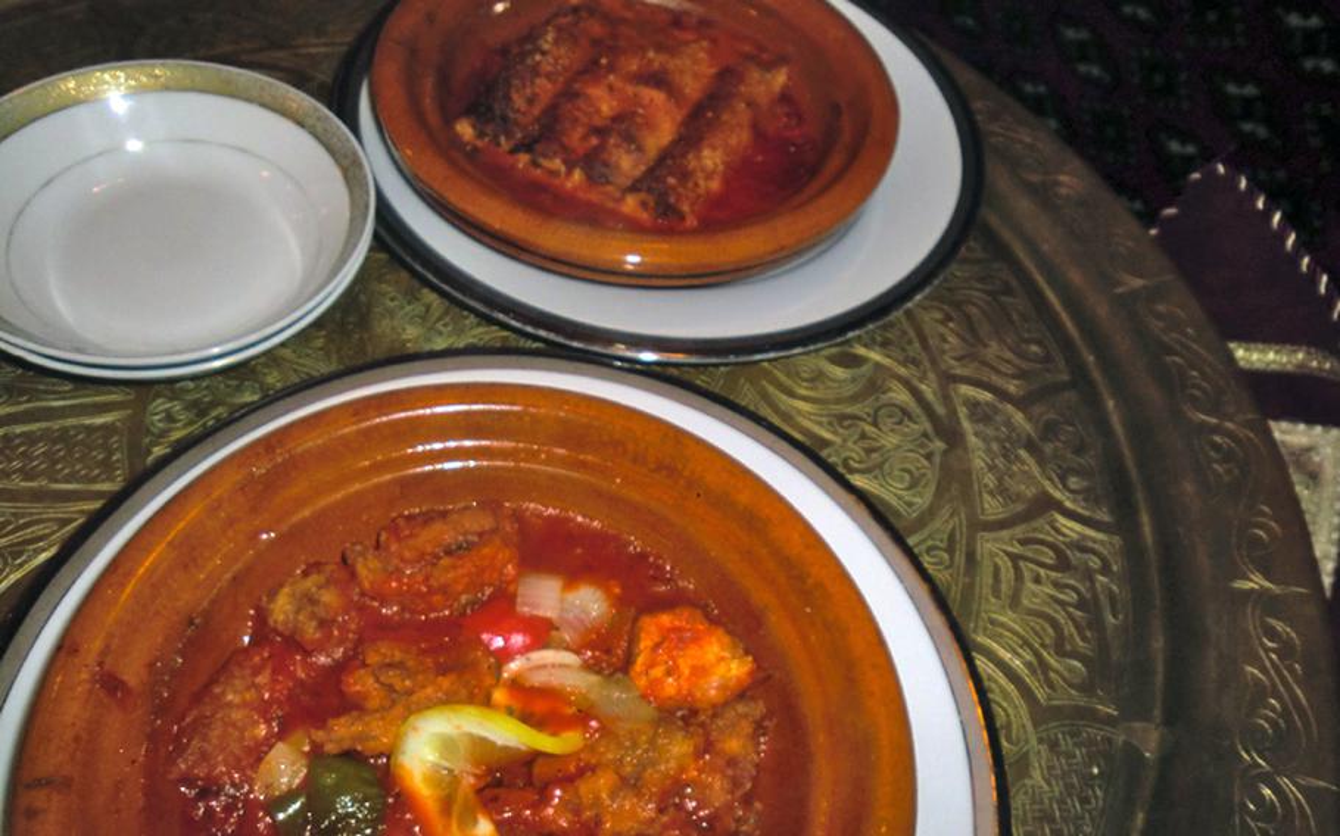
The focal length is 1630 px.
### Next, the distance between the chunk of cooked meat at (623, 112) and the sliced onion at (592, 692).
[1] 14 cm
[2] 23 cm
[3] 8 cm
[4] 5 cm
[2]

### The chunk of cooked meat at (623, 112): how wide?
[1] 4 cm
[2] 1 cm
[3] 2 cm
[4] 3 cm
[1]

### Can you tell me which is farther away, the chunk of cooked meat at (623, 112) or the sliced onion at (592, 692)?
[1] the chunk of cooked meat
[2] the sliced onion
[1]

